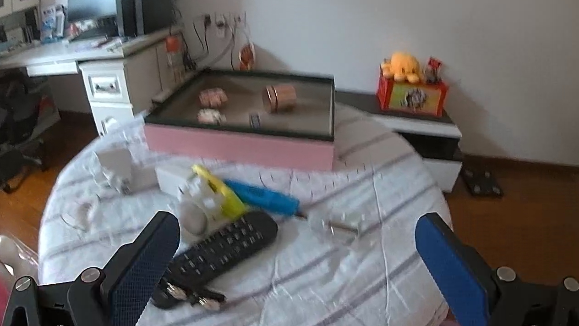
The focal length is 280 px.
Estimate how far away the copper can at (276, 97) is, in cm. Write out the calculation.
True span ≈ 5.9 cm
Edge pixels: (263, 100), (296, 95)
Span in the image = √((296 − 263)² + (100 − 95)²) = 33 px
Depth = focal length × true span / span in the image = 280 × 5.9 / 33 = 50.1 cm
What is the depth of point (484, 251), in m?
1.023
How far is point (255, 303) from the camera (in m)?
0.205
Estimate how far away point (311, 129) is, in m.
0.460
